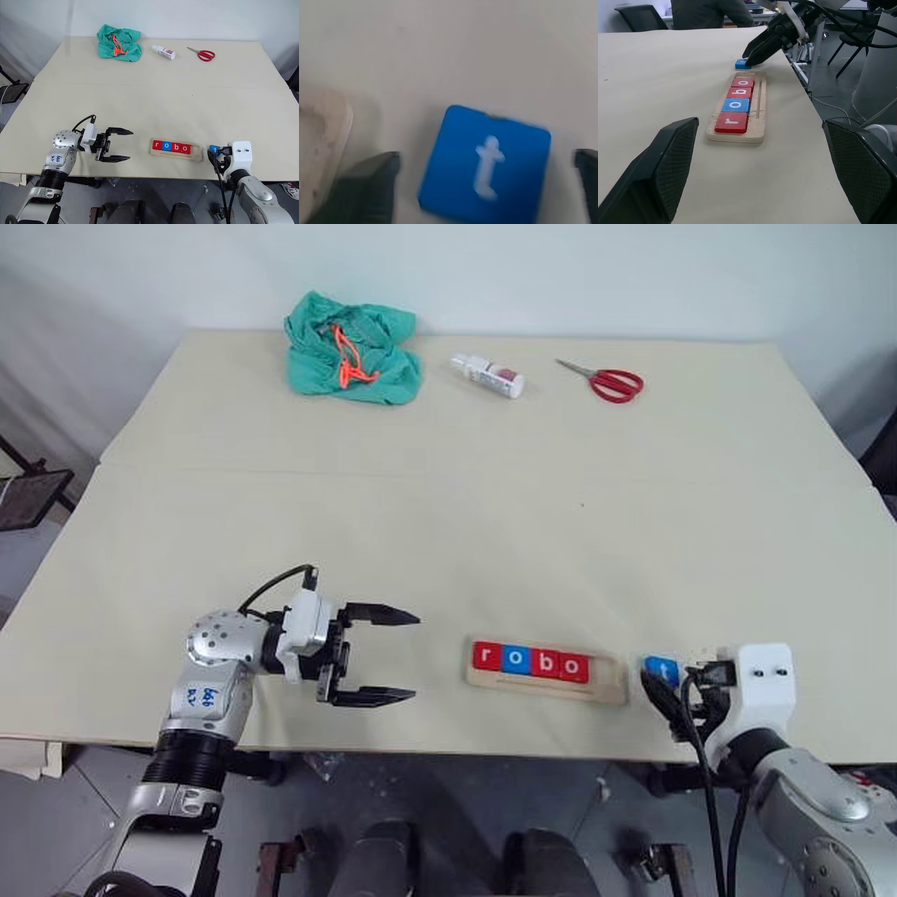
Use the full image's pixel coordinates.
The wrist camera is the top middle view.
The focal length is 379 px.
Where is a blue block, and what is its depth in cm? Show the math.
Position in the image: (487, 171)
Endpoints: (430, 156), (542, 187)
Size in the image = √((542 − 430)² + (187 − 156)²) = 116 px
Actual size ≈ 3.1 cm
Distance from the camera = focal length × actual size ÷ size in the image = 379 × 3.1 ÷ 116 = 10.1 cm
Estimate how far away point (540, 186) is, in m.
0.100
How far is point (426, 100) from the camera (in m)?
0.121
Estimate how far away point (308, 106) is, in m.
0.109
